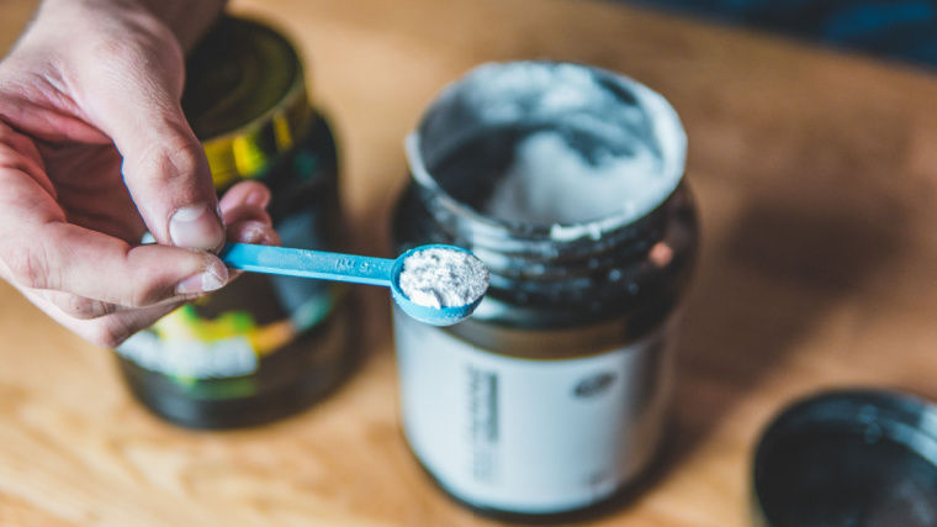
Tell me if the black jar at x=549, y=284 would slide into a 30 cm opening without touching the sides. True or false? True
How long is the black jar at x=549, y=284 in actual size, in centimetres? 16.3 cm
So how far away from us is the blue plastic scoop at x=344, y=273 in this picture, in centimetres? 37.9 cm
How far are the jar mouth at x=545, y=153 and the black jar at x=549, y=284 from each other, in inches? 3.6 in
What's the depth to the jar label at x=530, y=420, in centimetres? 45.5 cm
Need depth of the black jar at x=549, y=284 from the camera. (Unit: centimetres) 43.1 cm
